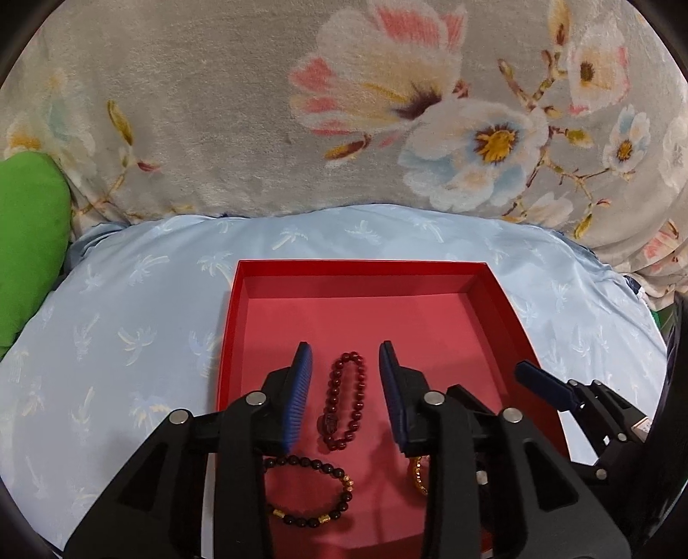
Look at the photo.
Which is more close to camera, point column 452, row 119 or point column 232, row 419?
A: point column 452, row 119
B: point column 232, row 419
B
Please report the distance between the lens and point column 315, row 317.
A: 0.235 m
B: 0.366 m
A
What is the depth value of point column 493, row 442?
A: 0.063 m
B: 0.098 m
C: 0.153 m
A
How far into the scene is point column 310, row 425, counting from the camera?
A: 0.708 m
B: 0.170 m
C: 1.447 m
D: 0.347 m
B
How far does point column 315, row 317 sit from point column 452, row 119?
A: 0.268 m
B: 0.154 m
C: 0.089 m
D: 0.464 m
A
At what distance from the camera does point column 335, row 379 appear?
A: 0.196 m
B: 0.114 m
A
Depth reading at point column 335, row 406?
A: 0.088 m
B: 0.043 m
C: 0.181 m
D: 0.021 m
C
